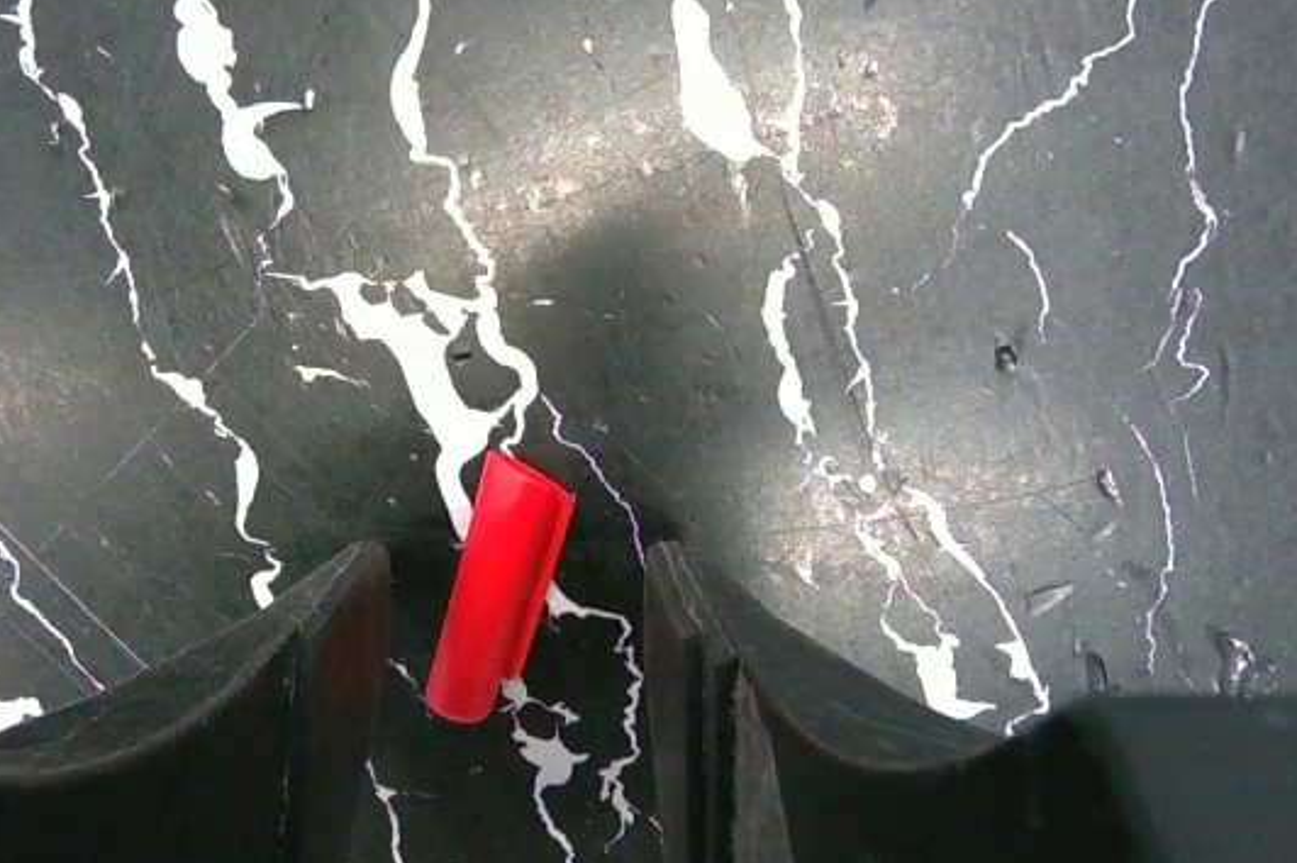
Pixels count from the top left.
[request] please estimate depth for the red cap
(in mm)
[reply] I'd say 144 millimetres.
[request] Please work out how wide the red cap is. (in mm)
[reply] 14 millimetres, roughly.
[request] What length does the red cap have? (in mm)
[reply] 41 millimetres end to end.
